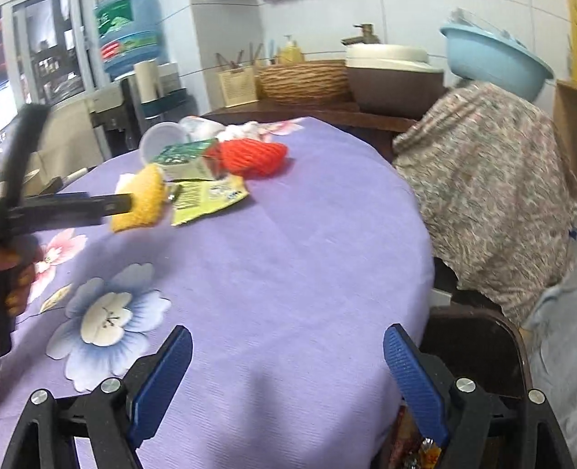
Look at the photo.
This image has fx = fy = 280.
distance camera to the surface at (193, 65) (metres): 0.933
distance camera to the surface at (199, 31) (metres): 0.844
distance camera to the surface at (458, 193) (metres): 0.613
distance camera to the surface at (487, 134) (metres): 0.493
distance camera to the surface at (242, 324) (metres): 0.184
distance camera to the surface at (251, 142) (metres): 0.353
